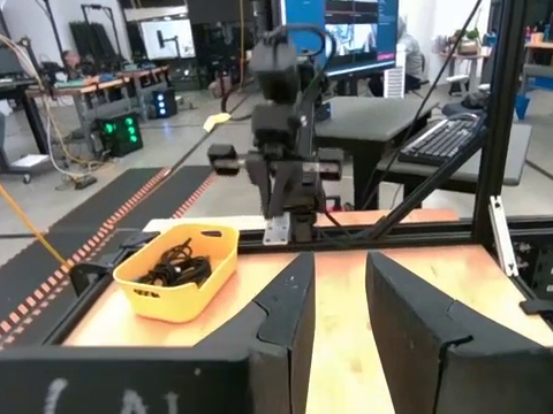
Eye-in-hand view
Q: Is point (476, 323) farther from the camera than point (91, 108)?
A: no
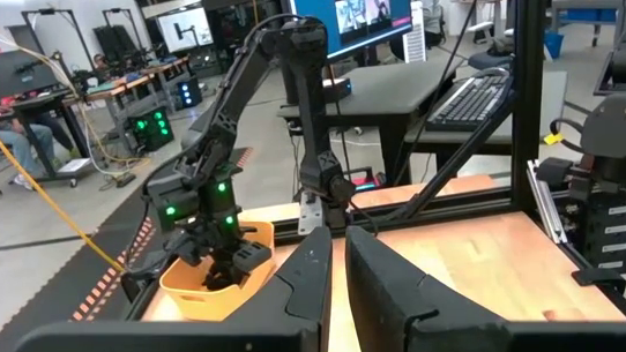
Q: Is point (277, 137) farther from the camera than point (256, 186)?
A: yes
